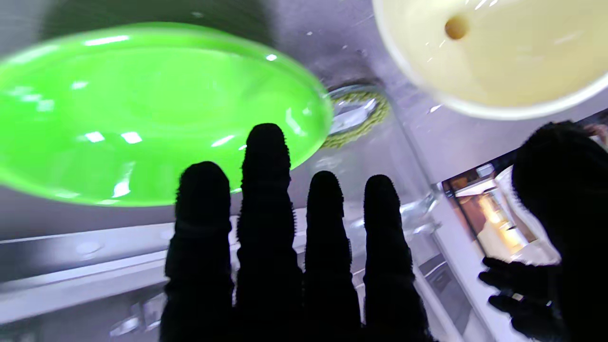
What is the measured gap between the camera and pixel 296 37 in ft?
0.560

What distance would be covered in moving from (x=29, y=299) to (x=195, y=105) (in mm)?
339

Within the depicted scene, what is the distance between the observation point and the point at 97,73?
0.461 feet

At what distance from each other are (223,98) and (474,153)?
2.304ft

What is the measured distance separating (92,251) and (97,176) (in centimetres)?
27.9

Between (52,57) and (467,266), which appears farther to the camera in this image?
(467,266)

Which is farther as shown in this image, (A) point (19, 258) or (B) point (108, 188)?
(A) point (19, 258)

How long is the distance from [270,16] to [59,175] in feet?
0.497

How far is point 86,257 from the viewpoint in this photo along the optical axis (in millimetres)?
354

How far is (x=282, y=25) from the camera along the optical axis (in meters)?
0.159

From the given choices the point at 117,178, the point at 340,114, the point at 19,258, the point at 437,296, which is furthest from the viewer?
the point at 437,296

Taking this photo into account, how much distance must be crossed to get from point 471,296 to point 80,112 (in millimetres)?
1246

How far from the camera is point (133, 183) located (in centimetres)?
18.6

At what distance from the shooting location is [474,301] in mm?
985

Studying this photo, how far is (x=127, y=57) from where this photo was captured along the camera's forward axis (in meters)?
0.139

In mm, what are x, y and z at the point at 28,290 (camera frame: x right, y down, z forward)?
(-337, 146, 303)

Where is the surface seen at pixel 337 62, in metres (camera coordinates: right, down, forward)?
(0.022, -0.083, 0.204)

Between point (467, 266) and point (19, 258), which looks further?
point (467, 266)

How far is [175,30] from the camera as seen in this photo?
10.0cm

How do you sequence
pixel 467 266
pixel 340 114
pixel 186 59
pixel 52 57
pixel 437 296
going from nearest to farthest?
1. pixel 52 57
2. pixel 186 59
3. pixel 340 114
4. pixel 437 296
5. pixel 467 266

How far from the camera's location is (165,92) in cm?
17.0

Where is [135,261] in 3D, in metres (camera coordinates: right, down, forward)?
(-0.262, 0.139, 0.386)

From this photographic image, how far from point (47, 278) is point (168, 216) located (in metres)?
0.152
